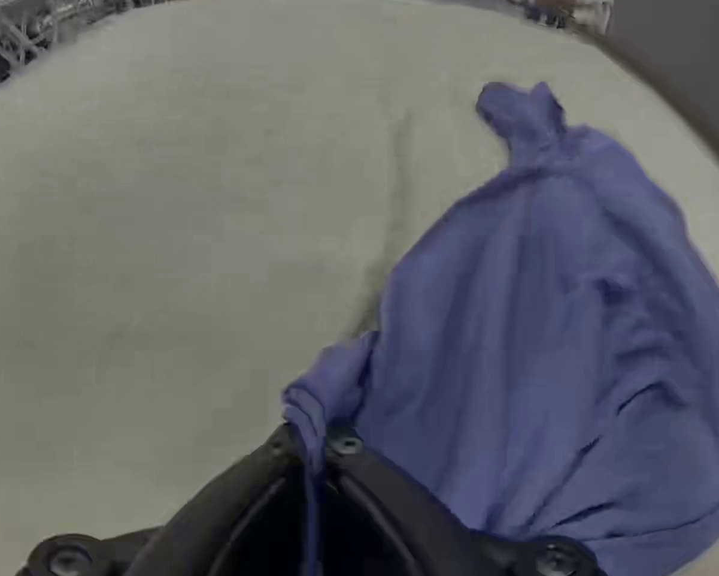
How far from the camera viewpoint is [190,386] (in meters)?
0.161

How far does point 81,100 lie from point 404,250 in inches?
20.55

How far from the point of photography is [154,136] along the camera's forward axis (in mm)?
283

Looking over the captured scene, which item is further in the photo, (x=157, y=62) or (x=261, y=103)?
(x=157, y=62)

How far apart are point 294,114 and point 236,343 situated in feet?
0.825

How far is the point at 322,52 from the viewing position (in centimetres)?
43.6

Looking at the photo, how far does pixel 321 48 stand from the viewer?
448mm

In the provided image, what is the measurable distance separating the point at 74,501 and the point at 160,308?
12.8 cm

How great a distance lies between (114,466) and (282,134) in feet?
0.971

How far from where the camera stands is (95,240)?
20.4 centimetres

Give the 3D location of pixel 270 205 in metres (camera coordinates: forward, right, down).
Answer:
(0.239, -0.064, -0.060)

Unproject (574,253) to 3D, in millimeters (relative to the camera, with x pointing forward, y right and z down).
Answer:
(245, 176, -25)

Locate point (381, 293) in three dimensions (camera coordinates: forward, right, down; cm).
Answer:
(20.2, 1.3, 0.4)

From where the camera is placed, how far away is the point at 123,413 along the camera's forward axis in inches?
5.71

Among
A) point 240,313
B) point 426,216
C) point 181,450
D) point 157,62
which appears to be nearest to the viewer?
point 181,450

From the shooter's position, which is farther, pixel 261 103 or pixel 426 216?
pixel 261 103

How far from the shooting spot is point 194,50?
17.50 inches

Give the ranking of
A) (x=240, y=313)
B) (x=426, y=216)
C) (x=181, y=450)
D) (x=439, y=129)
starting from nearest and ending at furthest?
(x=181, y=450)
(x=240, y=313)
(x=426, y=216)
(x=439, y=129)

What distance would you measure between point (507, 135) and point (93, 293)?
41.5 cm

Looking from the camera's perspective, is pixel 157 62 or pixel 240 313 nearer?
pixel 240 313

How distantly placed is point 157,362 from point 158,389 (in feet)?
0.055

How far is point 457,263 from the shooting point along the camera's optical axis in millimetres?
214

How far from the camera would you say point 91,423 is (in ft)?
0.452
